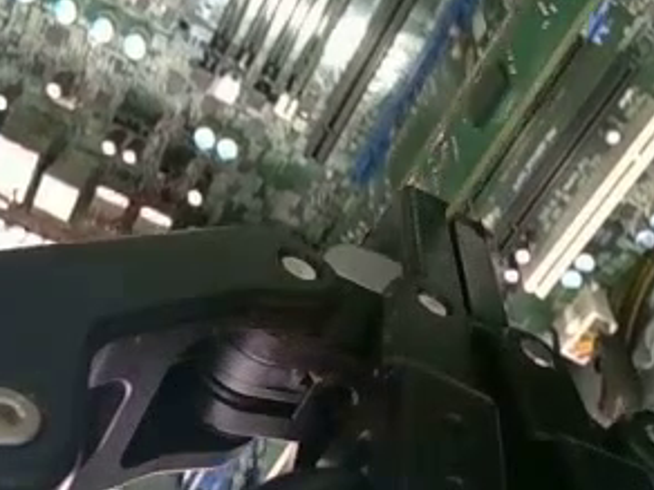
Query: So how far away from us is point (310, 401) in this picture? Roughly is fine.
Result: 12cm.
Query: Estimate the true distance between point (234, 130) and point (124, 370). Roughly is fine.
Result: 25cm.
Query: I'd like the distance from the camera to point (234, 130). Roughly is fine.
Result: 34cm.
Query: Who's farther from the camera here, point (124, 370) or point (518, 365)?
Result: Point (518, 365).
